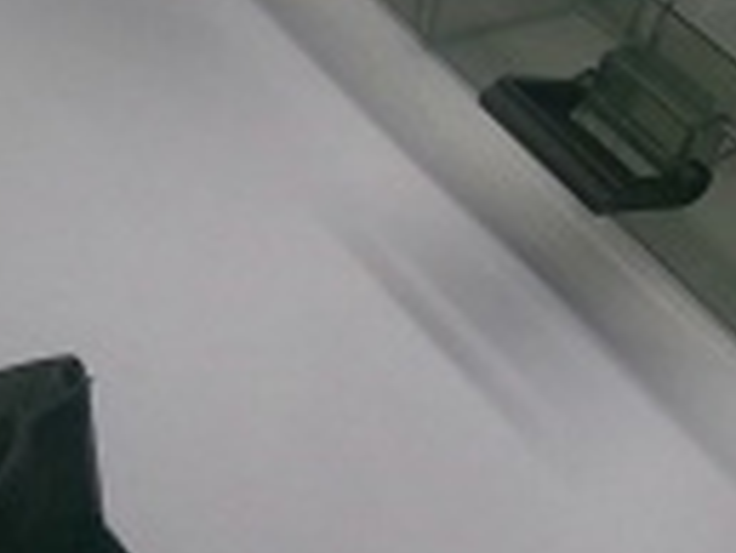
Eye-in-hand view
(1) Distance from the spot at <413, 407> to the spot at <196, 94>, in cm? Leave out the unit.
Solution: 7.3
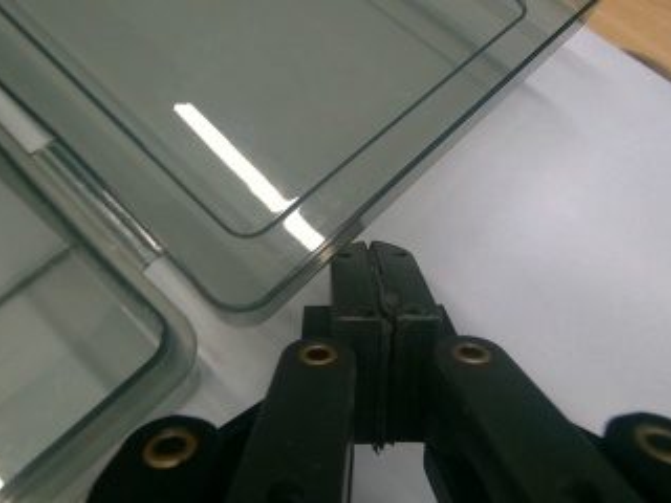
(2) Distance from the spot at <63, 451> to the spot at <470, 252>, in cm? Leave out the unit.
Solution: 10.2
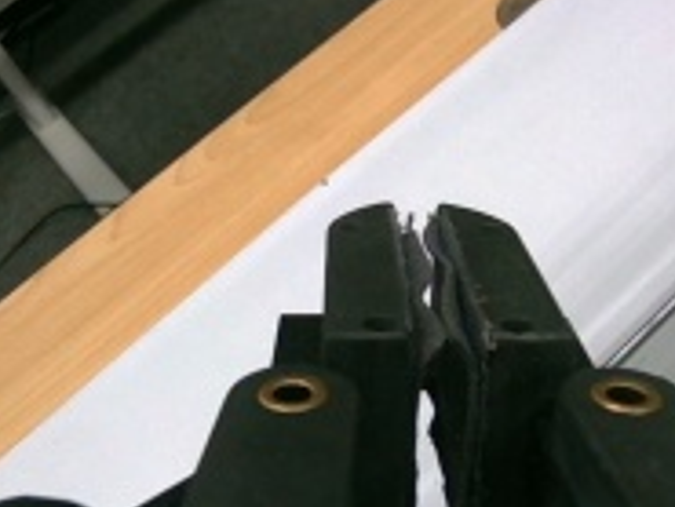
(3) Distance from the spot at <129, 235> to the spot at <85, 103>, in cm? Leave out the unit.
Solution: 142.0
